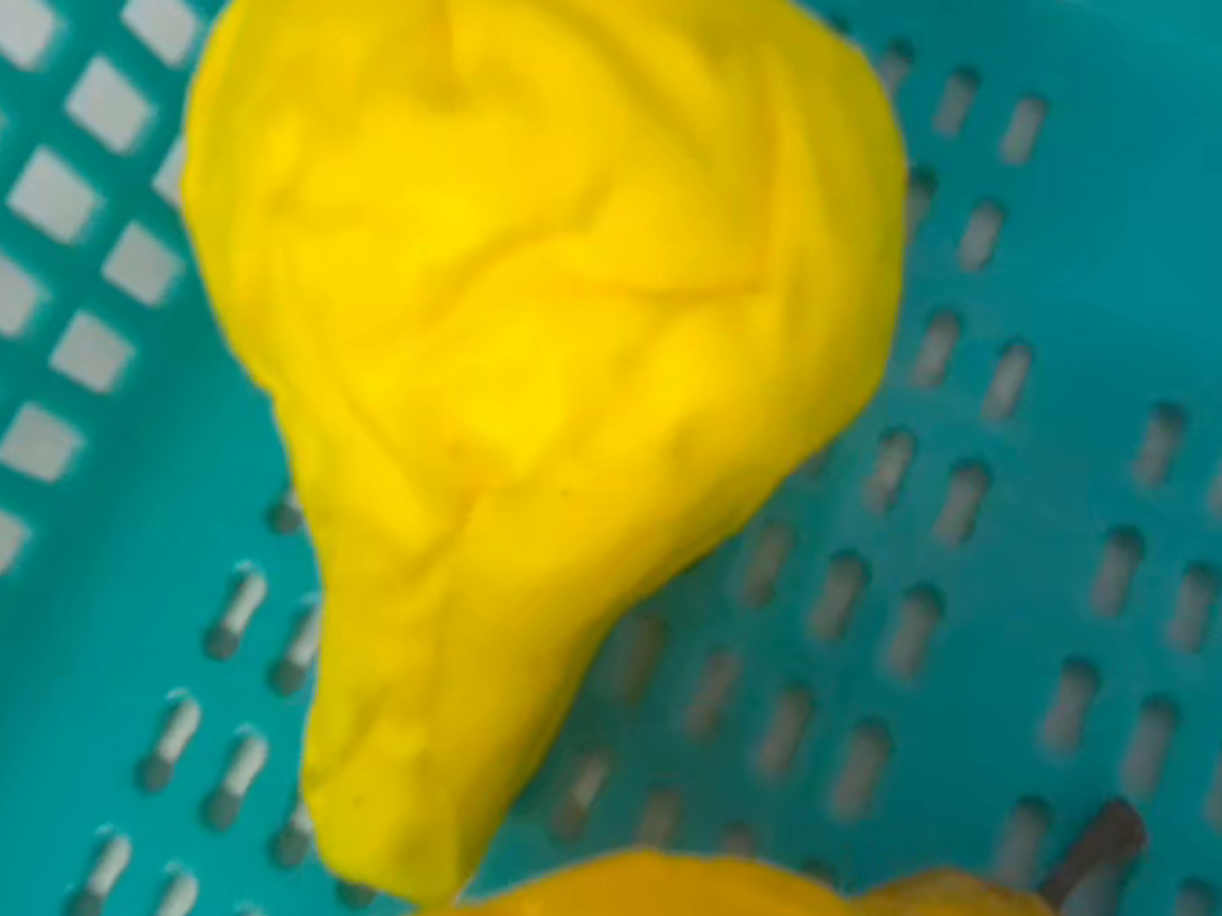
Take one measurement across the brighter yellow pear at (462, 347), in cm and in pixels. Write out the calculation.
Physical size ≈ 5.4 cm
Edge pixels: (190, 119), (707, 552)
Size in pixels = √((707 - 190)² + (552 - 119)²) = 674 px
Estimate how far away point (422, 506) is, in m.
0.09
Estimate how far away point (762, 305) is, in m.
0.09
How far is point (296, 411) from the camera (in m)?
0.10
